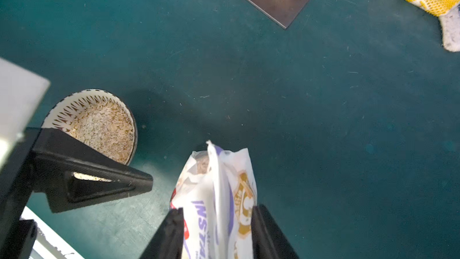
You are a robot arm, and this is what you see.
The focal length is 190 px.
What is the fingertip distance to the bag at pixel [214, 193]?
1 inch
